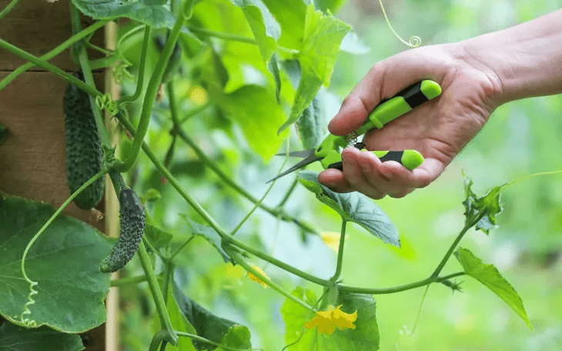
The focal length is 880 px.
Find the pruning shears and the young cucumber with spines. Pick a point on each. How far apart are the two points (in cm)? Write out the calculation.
Pruning shears: pixel (371, 123), depth ≈ 76.7 cm
Young cucumber with spines: pixel (81, 146), depth ≈ 69.5 cm
Offset in the image plane ≈ 23.7 cm
Depth offset = 76.7 - 69.5 = 7.2 cm
Distance = sqrt(offset in the image plane^2 + depth offset^2) = sqrt(23.7^2 + 7.2^2) = 24.8 cm
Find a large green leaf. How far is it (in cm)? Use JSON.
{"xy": [316, 58], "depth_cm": 68.3}
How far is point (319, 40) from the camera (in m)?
0.674
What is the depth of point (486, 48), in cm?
81.4
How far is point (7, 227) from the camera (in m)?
0.705
